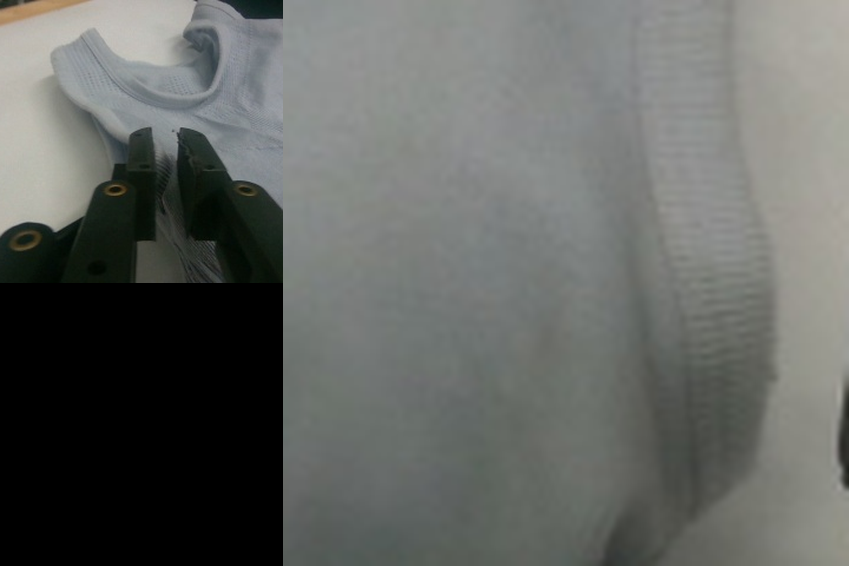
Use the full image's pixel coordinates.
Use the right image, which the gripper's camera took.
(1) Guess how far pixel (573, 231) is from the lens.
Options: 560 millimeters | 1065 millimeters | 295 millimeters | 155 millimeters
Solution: 155 millimeters
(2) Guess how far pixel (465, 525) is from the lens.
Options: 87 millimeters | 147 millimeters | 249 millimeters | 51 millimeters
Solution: 147 millimeters
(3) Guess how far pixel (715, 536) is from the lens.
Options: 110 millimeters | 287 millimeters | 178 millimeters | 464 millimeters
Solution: 178 millimeters
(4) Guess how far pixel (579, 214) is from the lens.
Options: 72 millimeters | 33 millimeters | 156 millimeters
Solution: 156 millimeters
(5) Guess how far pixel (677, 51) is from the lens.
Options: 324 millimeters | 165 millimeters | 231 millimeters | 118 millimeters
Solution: 165 millimeters
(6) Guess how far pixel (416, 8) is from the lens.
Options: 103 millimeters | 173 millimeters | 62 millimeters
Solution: 173 millimeters
